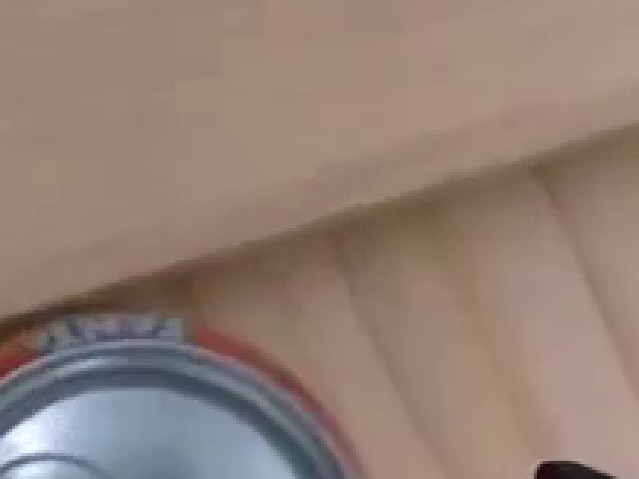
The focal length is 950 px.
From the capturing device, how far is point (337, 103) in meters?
0.20

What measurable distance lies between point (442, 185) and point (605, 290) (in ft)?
0.23

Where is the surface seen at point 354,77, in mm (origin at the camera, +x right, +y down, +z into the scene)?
(6, -33, 206)

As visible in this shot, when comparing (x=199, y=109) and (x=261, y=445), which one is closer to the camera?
(x=261, y=445)

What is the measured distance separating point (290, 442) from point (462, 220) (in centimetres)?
15.1

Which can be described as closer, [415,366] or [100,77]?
[100,77]

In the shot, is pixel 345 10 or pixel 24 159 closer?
pixel 24 159

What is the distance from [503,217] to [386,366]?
0.160 feet

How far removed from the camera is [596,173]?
26.1cm

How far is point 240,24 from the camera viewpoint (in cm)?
20.3

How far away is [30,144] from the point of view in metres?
0.18

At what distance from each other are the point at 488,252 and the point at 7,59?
0.13 m

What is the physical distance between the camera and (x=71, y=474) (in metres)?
0.10

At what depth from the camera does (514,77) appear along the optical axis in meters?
0.21

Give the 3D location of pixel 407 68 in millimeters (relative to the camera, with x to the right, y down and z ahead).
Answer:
(17, -35, 209)

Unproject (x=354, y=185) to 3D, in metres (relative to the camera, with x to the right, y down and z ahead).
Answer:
(0.006, -0.011, 0.200)

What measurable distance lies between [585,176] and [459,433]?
7.4cm

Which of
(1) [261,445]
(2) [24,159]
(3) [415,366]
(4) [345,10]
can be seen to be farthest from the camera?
(3) [415,366]

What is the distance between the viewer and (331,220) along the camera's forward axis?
0.658ft

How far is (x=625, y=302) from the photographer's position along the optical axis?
25.5 centimetres

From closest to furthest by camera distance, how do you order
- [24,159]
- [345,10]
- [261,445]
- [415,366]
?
[261,445], [24,159], [345,10], [415,366]

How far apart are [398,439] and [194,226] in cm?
8.0

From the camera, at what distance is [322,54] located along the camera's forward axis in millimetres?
205
